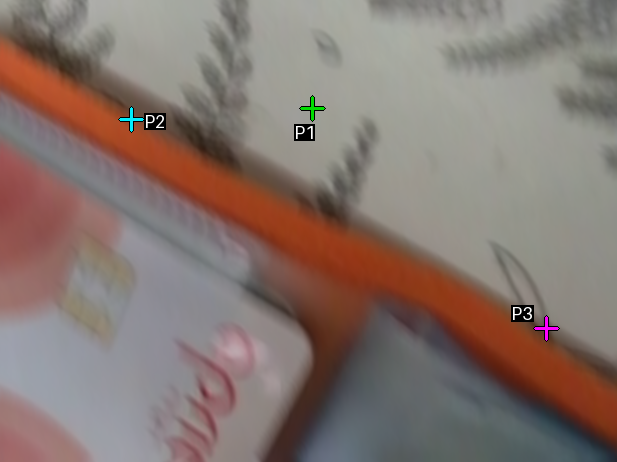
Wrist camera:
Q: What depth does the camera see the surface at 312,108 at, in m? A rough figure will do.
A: 0.09 m
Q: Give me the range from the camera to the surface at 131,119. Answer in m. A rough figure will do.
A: 0.10 m
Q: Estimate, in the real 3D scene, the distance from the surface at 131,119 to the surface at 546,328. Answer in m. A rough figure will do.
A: 0.05 m
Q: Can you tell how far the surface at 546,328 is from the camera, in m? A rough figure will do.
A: 0.09 m
